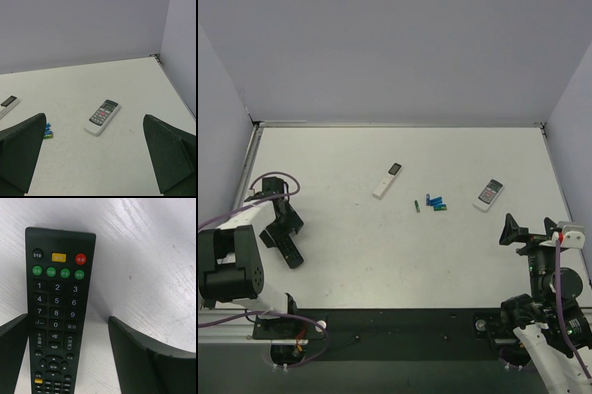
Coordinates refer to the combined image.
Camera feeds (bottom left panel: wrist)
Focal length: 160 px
Question: How far apart are the fingertips and the remote control at <57, 310> (inches)? A rough figure will do.
Answer: 1

